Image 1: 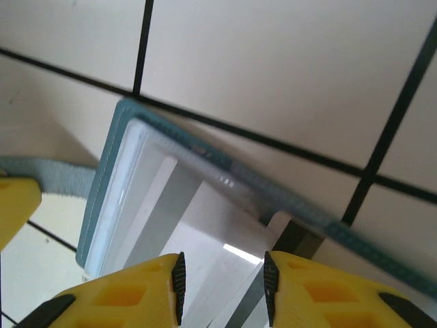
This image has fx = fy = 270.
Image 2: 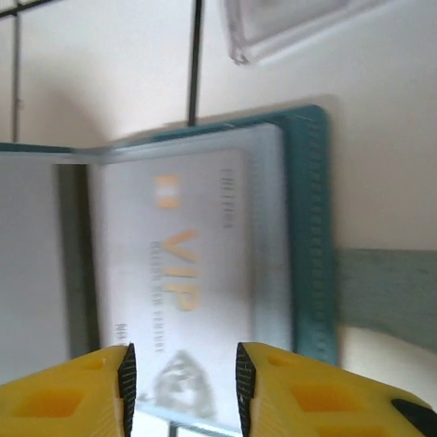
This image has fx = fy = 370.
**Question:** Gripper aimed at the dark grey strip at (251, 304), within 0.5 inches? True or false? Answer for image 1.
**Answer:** false

